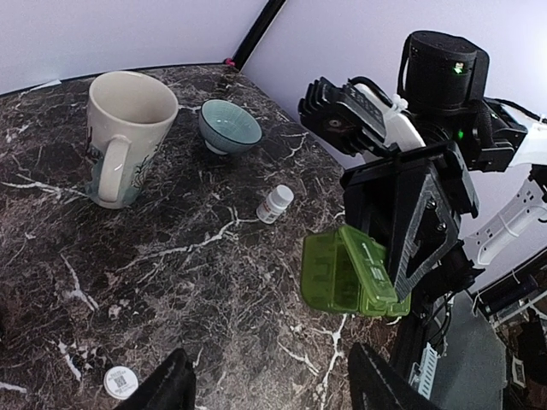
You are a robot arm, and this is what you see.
real distance the surface at (55, 32) to the surface at (269, 154) - 0.46 metres
distance between the surface at (467, 120) and the surface at (118, 217) - 0.39 metres
estimated depth of the surface at (188, 390) - 0.07 metres
true distance the surface at (51, 255) to the surface at (188, 390) - 0.27 metres
the surface at (51, 255)-the surface at (269, 154) closer to camera - the surface at (51, 255)
depth reading for the surface at (467, 120) - 0.22 metres
